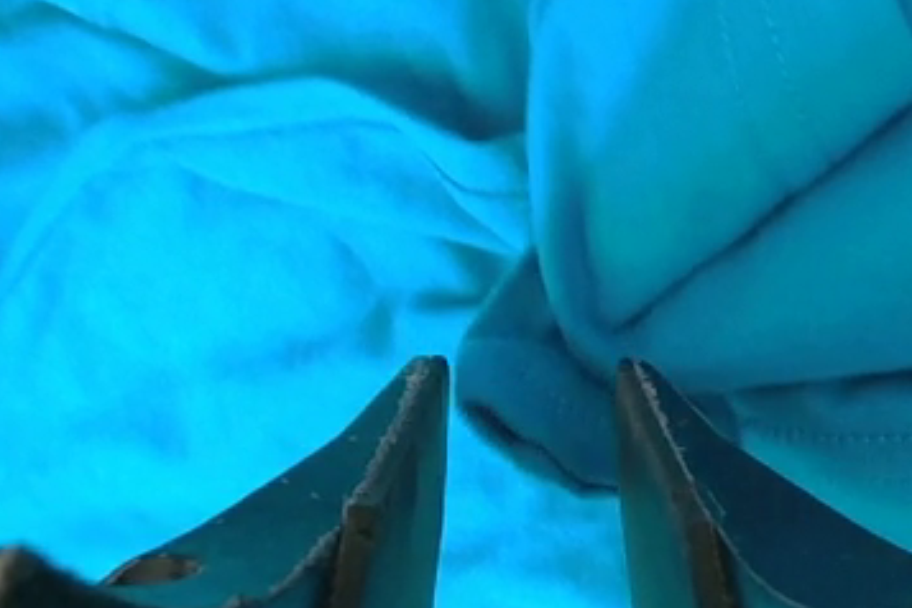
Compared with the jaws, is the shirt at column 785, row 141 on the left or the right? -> right
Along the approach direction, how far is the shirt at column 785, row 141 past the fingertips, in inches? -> approx. 0.6 inches
